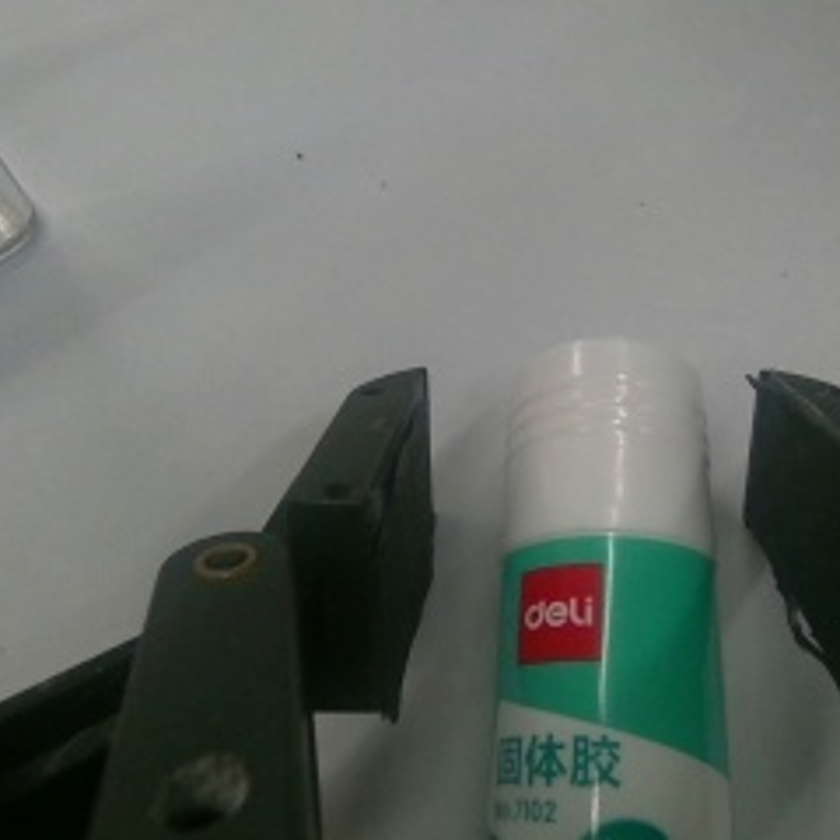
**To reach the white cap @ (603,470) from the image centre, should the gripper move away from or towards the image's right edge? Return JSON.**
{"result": "towards"}

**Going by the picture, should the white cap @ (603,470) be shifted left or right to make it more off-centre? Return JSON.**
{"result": "right"}

